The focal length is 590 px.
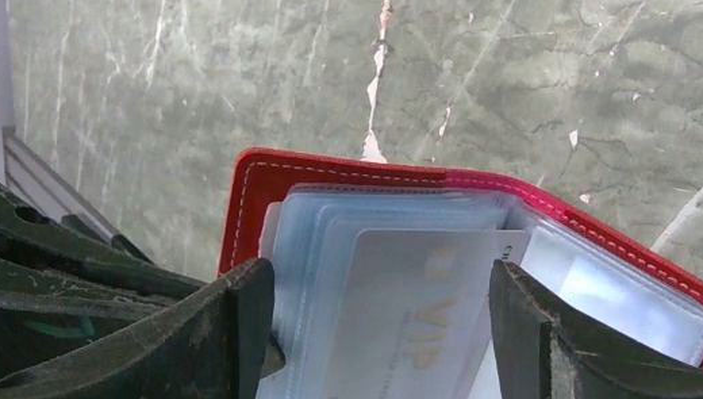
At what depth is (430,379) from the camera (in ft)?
0.60

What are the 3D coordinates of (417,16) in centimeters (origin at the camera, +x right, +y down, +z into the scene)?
(2.3, -6.4, 20.4)

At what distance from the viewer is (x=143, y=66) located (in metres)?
0.37

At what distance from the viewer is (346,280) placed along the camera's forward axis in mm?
155

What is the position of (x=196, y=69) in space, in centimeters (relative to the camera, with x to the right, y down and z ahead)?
(-8.3, -7.0, 32.5)

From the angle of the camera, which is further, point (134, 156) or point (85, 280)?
point (134, 156)

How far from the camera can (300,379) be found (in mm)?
163

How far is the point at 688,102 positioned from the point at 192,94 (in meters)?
0.26

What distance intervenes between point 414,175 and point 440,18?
0.226ft

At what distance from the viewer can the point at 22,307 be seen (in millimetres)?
146

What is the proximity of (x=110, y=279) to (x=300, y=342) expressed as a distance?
55 millimetres

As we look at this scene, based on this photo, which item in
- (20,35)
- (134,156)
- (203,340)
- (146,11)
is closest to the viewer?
(203,340)

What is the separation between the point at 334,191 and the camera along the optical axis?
0.491 ft

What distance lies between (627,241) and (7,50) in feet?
2.05

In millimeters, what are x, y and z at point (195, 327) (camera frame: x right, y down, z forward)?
(-26, 22, 103)

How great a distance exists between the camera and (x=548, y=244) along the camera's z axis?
0.557 feet

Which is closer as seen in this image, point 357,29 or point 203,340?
point 203,340

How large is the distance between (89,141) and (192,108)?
168 mm

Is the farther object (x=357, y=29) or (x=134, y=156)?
(x=134, y=156)

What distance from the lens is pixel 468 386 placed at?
198 millimetres

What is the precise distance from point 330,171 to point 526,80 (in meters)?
0.07

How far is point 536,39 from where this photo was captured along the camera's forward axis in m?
0.17

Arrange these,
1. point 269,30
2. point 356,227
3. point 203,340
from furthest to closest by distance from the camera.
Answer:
1. point 269,30
2. point 356,227
3. point 203,340
